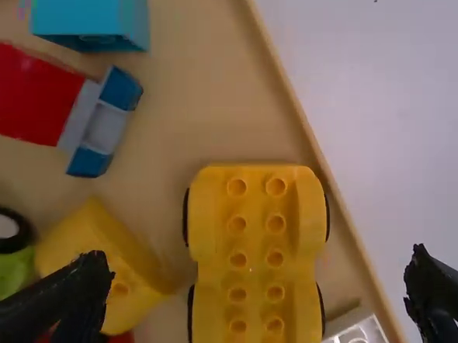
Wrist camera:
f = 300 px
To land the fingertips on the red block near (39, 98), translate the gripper 3 inches to the left, 2 inches up and 2 inches forward.
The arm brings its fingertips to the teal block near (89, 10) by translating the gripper 2 inches to the left, 3 inches up and 2 inches forward.
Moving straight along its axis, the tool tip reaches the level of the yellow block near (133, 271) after 1 inch.
